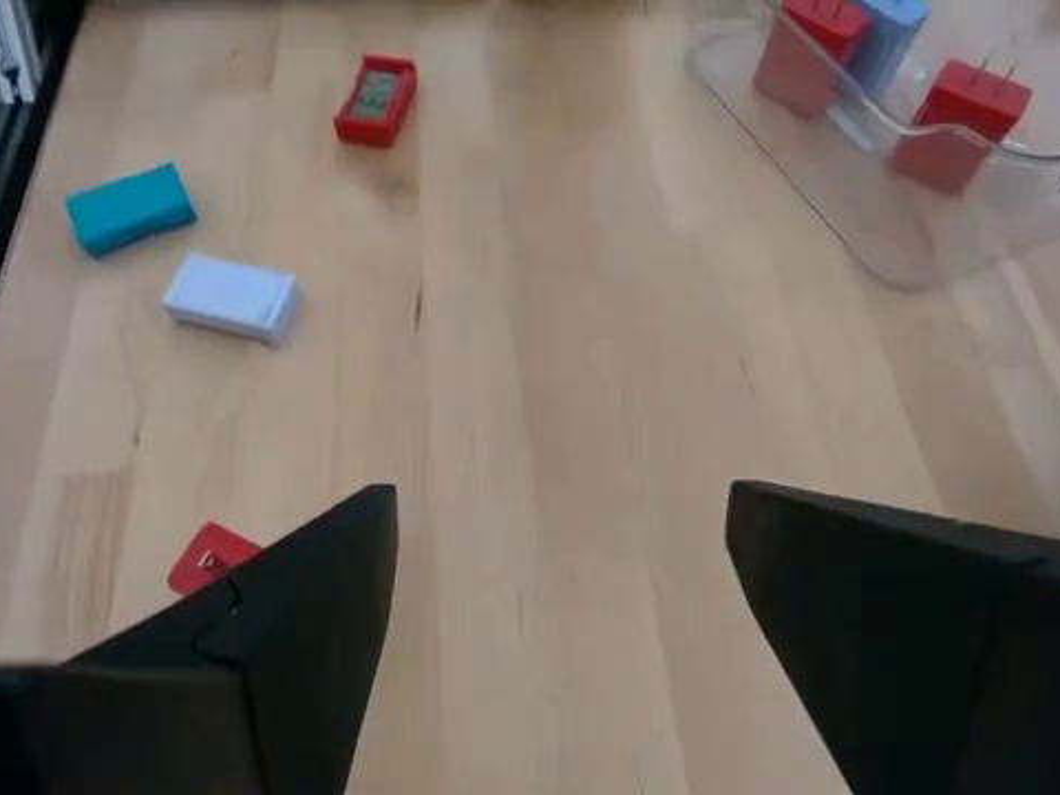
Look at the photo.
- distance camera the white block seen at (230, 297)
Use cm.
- 36.7 centimeters.
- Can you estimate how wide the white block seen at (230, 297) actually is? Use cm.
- 3.6 centimeters.
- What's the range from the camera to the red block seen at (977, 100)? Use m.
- 0.375 meters.
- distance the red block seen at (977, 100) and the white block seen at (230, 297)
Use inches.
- 15.9 inches.
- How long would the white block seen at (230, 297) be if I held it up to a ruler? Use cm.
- 6.6 centimeters.
